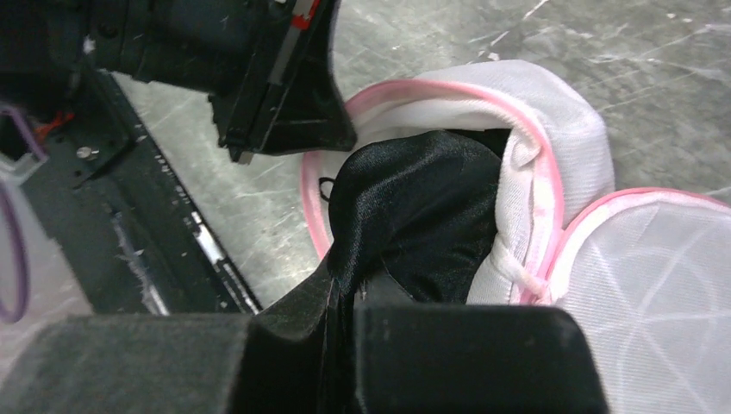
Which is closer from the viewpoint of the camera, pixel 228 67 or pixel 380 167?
pixel 380 167

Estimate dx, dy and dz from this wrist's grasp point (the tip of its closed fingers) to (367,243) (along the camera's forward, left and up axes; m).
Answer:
(-0.040, -0.004, 0.008)

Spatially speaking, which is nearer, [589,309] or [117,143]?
[589,309]

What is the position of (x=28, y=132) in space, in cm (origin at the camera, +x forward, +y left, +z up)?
(33.5, 31.2, 6.6)

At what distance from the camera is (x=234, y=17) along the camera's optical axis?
0.159 metres

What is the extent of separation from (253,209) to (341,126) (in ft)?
0.355

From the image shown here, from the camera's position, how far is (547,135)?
0.194 m

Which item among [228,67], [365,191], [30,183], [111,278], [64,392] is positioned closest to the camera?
[64,392]

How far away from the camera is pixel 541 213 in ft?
0.646

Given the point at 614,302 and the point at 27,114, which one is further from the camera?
the point at 27,114

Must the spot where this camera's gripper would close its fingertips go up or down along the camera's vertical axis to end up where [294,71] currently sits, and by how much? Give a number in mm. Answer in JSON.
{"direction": "up", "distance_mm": 81}

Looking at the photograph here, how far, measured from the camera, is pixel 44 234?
1.071 feet

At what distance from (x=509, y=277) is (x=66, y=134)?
38.7cm

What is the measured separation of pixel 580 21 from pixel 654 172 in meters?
0.120

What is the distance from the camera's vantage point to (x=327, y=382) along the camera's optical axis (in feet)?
0.203

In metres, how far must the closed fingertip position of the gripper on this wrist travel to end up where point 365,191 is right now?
0.044

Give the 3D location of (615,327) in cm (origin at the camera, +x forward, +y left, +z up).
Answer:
(22.1, -14.6, -7.3)

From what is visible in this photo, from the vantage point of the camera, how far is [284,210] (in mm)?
291

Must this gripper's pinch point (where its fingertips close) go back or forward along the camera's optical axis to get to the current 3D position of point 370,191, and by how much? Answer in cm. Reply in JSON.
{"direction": "back", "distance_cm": 3.8}

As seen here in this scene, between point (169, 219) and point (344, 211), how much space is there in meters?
0.253

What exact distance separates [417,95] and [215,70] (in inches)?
4.41

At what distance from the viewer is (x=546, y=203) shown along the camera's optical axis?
195 millimetres

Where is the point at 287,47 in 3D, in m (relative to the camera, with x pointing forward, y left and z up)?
(0.164, 0.037, 0.069)

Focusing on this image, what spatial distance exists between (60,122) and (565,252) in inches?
16.63

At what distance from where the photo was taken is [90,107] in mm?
332

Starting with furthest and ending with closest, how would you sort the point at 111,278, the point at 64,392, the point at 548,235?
the point at 111,278 → the point at 548,235 → the point at 64,392

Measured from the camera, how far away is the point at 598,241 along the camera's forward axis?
21.2 cm
